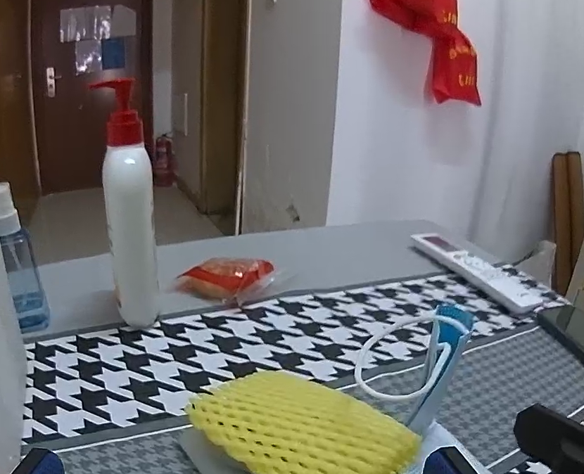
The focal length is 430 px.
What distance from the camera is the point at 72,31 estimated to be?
3018 millimetres

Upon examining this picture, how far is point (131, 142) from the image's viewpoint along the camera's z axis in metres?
0.31

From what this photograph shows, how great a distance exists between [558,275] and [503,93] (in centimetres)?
102.2

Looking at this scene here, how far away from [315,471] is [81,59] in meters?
3.81

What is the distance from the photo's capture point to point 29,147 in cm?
291.1

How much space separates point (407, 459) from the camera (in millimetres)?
169

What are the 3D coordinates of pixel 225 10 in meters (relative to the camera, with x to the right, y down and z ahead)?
(-0.371, -1.467, 2.484)

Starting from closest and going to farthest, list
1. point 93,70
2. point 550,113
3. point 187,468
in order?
point 187,468 → point 550,113 → point 93,70

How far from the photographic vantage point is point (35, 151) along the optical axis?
10.534 ft

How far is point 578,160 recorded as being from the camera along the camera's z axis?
198.8 cm

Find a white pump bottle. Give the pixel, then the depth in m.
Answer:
(130, 228), 0.307 m

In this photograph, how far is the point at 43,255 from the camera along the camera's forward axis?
7.235 feet

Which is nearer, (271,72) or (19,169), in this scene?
(271,72)

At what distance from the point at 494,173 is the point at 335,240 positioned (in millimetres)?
1548

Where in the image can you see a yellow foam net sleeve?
(302, 443)

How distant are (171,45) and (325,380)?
12.259ft

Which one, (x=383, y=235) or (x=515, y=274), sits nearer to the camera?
(x=515, y=274)

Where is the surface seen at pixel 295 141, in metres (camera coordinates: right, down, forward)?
(0.020, -0.373, 1.651)

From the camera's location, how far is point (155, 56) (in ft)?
11.19
